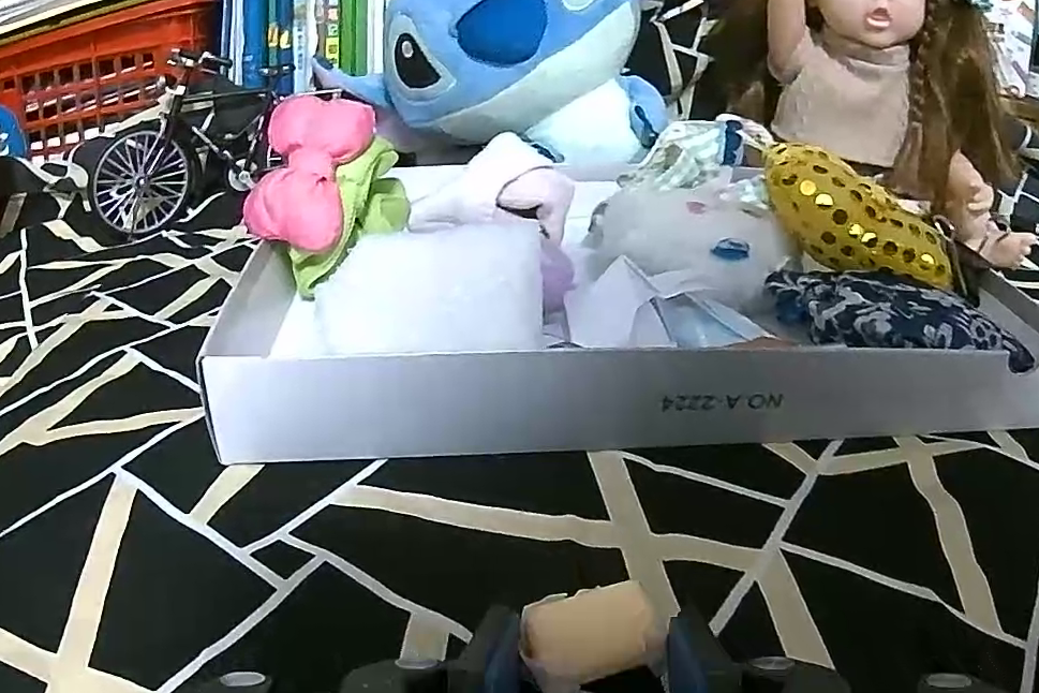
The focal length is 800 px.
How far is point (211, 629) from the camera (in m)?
0.171
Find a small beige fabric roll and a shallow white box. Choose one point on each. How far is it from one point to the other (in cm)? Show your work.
Small beige fabric roll: pixel (593, 629), depth ≈ 15.8 cm
Shallow white box: pixel (636, 408), depth ≈ 23.6 cm
Difference across the image ≈ 4.9 cm
Depth difference = 23.6 - 15.8 = 7.8 cm
Straight-line distance = √(difference across the image² + depth difference²) = √(4.9² + 7.8²) = 9.2 cm
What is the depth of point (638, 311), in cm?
26.2
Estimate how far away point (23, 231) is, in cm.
41.2
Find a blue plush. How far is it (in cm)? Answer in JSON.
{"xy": [508, 39], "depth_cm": 37.0}
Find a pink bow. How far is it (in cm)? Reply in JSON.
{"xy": [311, 172], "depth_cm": 28.4}
